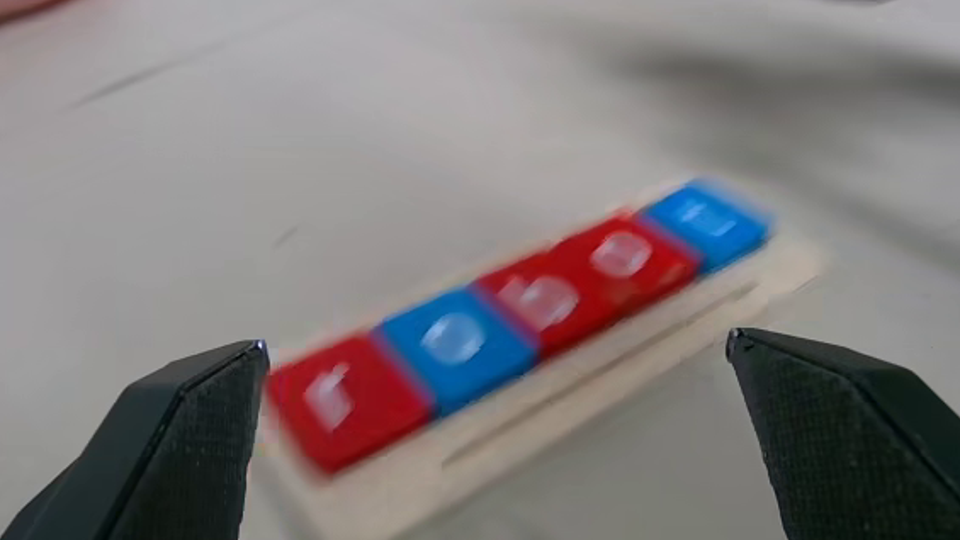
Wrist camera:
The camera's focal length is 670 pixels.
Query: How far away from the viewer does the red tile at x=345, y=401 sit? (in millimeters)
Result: 155 millimeters
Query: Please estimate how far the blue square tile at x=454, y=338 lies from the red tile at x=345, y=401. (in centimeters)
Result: 3.3 centimeters
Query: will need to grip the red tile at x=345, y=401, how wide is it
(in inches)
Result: 1.2 inches
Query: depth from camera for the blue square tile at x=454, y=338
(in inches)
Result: 6.7 inches
